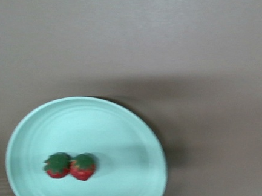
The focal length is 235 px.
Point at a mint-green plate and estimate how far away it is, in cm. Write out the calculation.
Location: (116, 132)
Opposite edges: (11, 137), (162, 194)
Apparent size = √((162 − 11)² + (194 − 137)²) = 161 px
True size ≈ 19.9 cm
Distance from the camera = focal length × true size ÷ apparent size = 235 × 19.9 ÷ 161 = 29.0 cm
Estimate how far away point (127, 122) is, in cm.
29.3
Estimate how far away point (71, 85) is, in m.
0.285
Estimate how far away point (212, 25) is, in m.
0.268
